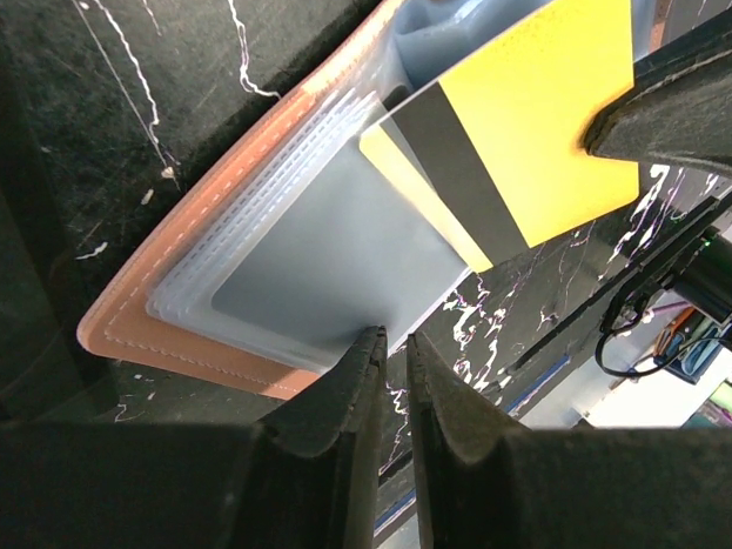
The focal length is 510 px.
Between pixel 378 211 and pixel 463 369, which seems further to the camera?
pixel 463 369

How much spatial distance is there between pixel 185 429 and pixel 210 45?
2.53 inches

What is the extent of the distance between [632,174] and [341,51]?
85 millimetres

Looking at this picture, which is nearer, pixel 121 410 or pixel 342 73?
pixel 342 73

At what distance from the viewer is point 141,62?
0.07m

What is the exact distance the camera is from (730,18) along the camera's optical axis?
0.321 ft

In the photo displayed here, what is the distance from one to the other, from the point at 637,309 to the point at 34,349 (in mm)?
436

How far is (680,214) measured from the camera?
34.7 centimetres

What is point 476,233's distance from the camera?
136 millimetres

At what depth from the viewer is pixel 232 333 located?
0.365 feet

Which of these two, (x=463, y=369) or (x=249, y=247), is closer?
(x=249, y=247)

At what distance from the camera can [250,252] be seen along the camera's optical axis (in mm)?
100

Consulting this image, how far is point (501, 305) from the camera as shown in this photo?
9.12 inches

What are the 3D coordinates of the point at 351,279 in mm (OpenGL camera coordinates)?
(-3, -1, -125)

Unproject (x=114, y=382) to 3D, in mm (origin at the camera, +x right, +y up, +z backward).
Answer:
(-54, -23, -112)

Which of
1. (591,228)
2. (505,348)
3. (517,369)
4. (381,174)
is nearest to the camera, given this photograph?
(381,174)

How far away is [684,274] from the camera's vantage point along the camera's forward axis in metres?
0.41

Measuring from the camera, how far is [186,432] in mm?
34

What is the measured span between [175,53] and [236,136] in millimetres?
18

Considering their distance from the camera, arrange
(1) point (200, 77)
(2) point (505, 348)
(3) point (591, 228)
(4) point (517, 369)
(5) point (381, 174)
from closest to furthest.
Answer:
(1) point (200, 77) → (5) point (381, 174) → (3) point (591, 228) → (2) point (505, 348) → (4) point (517, 369)

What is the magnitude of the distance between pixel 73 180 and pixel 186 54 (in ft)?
0.08

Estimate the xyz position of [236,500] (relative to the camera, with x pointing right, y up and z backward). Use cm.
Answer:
(-0.9, -1.6, -3.6)
